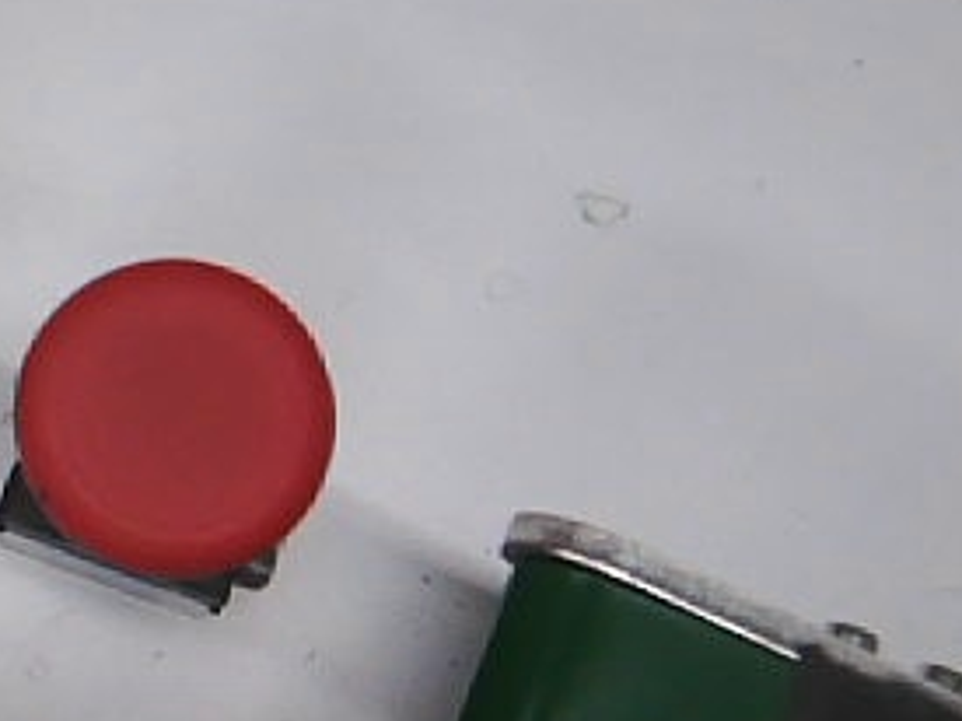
Find the distance between the red button at (180, 411) and the camera.
A. 73 millimeters
B. 122 millimeters
C. 43 millimeters
D. 204 millimeters
Answer:
D
Across, is the red button at (180, 411) bigger than 70 millimeters?
A. Yes
B. No
Answer:
B
